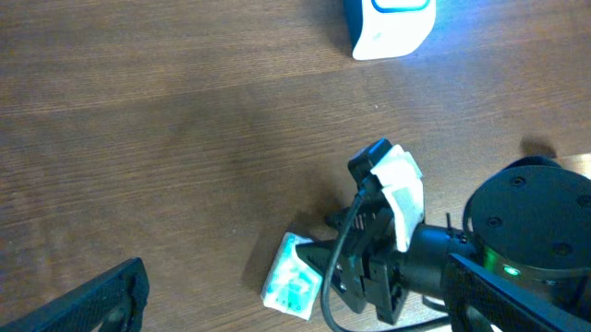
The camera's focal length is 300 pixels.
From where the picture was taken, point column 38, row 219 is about 0.295m away.
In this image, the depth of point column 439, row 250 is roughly 0.222m.
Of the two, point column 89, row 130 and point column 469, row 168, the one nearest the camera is point column 89, row 130.
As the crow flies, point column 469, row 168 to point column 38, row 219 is 0.498m.
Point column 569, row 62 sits 0.450m from the camera.
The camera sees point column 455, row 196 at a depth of 0.383m.
